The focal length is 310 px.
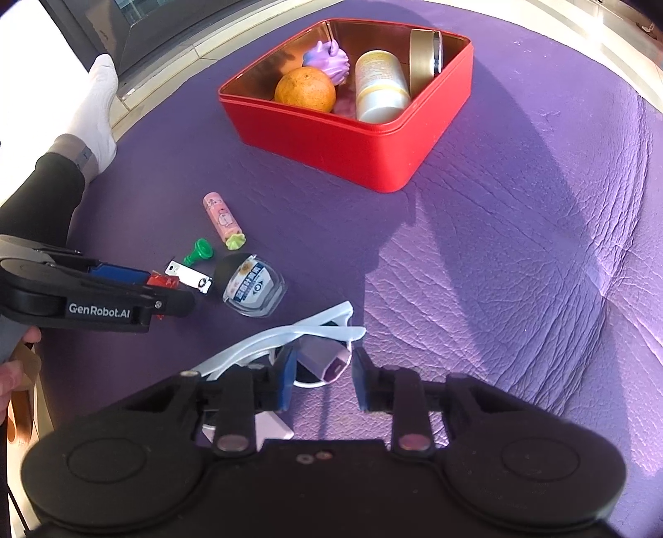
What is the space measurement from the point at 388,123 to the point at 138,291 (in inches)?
6.65

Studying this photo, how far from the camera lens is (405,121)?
17.0 cm

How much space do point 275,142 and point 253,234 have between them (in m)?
0.087

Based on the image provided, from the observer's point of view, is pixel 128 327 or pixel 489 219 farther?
pixel 489 219

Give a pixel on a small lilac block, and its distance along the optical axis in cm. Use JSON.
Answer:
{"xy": [327, 360], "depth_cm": 13.4}

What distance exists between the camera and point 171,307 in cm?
17.0

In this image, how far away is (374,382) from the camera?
0.097 m

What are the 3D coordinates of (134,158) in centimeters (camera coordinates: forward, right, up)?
(34.0, -26.2, 17.1)

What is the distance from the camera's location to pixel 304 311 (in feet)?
0.649

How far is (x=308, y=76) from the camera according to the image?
215 millimetres

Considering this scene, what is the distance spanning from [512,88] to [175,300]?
1.256 feet

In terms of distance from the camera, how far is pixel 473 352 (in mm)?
164

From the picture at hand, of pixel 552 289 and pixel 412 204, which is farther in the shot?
pixel 412 204

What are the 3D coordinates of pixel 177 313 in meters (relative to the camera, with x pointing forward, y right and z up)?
(0.177, -0.092, -0.019)

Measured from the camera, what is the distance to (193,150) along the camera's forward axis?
30.3 cm

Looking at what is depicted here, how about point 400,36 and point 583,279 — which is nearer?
point 583,279

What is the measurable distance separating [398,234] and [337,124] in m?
0.085

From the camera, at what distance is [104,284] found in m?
0.127
